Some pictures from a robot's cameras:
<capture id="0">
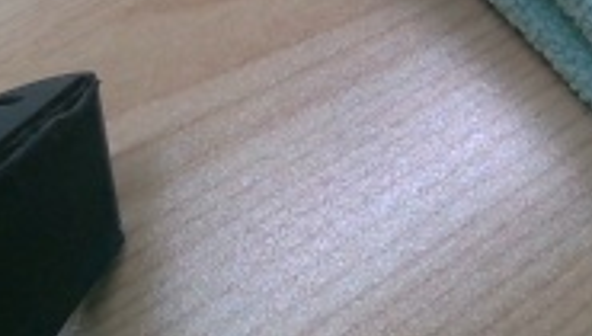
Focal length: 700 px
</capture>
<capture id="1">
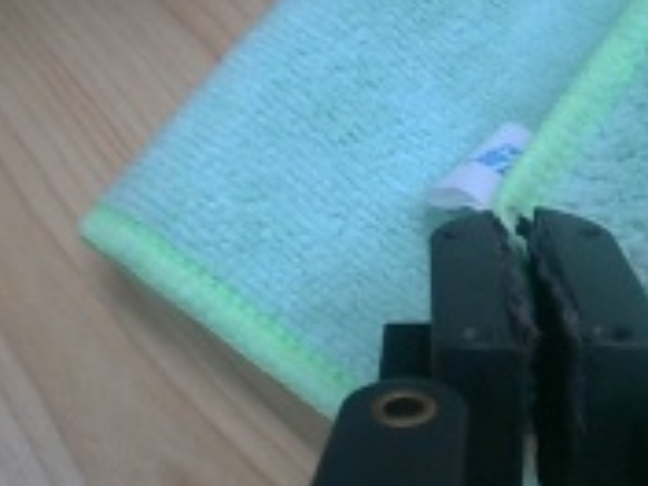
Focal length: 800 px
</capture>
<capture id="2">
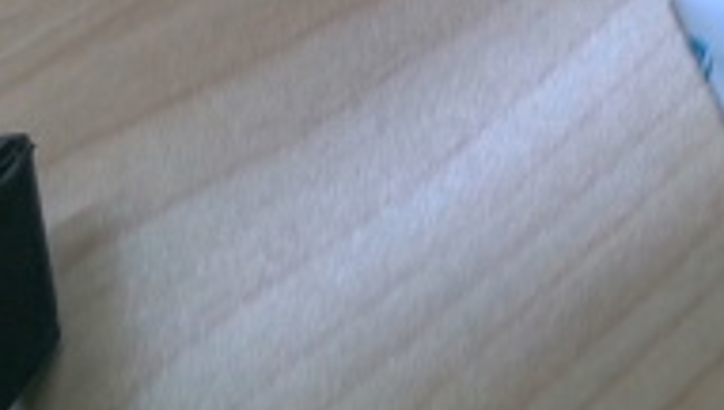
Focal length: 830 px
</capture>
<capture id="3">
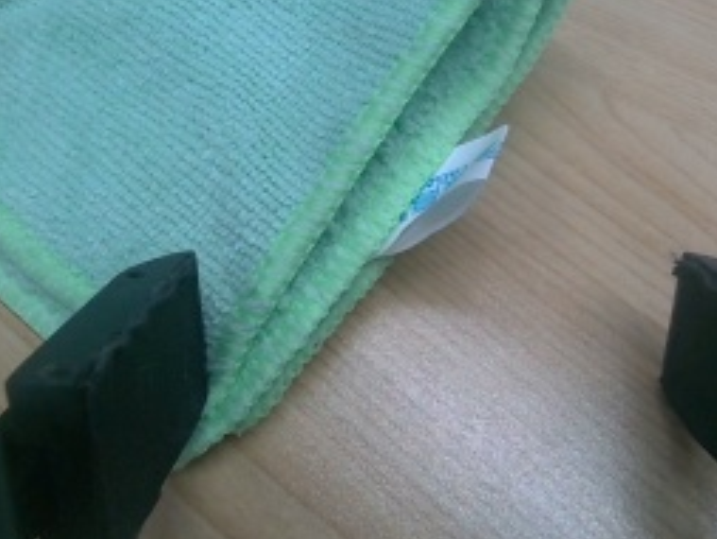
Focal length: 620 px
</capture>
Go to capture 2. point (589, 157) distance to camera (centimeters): 10.3
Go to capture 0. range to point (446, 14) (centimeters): 10.8
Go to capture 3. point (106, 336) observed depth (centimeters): 6.7
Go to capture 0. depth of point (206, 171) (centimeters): 10.3
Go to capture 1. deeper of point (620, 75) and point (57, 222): point (57, 222)
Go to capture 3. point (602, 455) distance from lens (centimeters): 9.6
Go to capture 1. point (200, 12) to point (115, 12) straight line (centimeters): 2.0
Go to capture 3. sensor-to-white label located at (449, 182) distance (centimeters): 8.8
